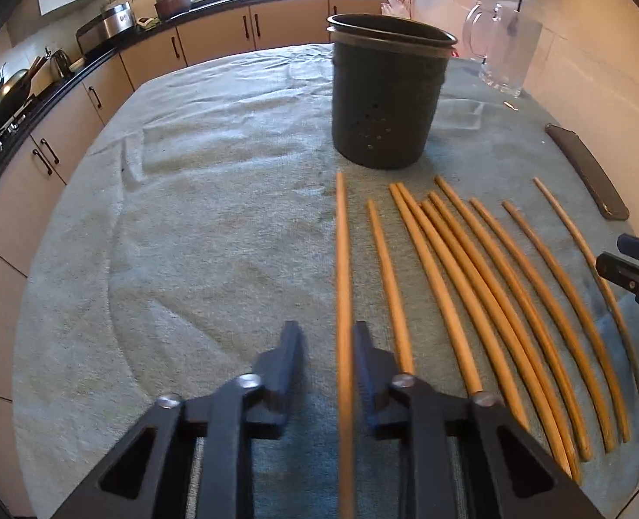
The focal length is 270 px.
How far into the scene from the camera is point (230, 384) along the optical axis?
70 millimetres

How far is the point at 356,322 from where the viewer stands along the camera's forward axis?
11.8 cm

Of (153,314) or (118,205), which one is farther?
(118,205)

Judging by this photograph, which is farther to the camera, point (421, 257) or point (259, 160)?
point (259, 160)

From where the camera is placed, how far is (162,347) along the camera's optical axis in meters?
0.123

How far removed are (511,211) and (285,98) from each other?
9.27 inches

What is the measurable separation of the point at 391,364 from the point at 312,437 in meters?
0.055

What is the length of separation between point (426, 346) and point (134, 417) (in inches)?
6.47

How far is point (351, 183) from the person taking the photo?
17.6 centimetres

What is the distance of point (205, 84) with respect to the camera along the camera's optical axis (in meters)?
0.282

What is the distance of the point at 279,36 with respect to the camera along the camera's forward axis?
3.066ft

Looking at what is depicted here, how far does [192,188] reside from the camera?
7.05 inches

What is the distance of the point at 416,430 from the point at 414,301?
0.086 meters

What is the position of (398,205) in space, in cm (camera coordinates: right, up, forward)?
(5.0, 3.4, 16.3)

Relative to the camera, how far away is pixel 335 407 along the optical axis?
0.110 m

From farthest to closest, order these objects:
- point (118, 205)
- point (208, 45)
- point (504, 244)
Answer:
point (208, 45) → point (118, 205) → point (504, 244)

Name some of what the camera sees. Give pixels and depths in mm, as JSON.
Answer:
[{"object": "grey-green towel", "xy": [198, 232], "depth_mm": 159}, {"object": "dark perforated utensil holder", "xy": [387, 93], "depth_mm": 130}]

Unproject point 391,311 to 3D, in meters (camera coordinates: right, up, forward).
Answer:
(0.036, -0.026, 0.130)
